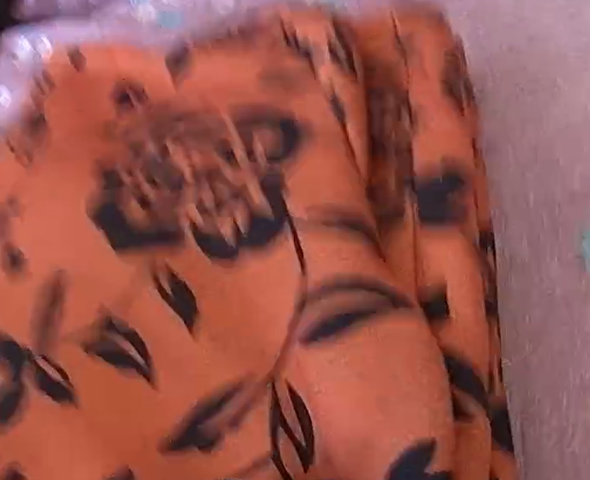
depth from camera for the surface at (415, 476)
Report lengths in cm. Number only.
9.9
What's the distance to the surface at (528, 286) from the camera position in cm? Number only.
16.9
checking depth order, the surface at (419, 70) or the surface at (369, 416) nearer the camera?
surface at (369, 416)
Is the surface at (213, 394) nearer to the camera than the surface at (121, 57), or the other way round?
surface at (213, 394)
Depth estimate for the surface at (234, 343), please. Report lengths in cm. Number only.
13.7
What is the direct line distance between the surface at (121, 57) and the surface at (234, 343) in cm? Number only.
16.9
